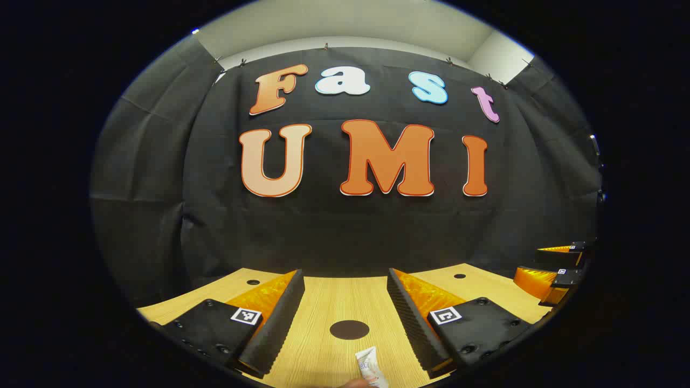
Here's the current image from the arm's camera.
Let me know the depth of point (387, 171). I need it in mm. 624
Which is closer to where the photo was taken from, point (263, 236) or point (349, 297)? point (349, 297)
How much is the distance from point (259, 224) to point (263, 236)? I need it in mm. 54
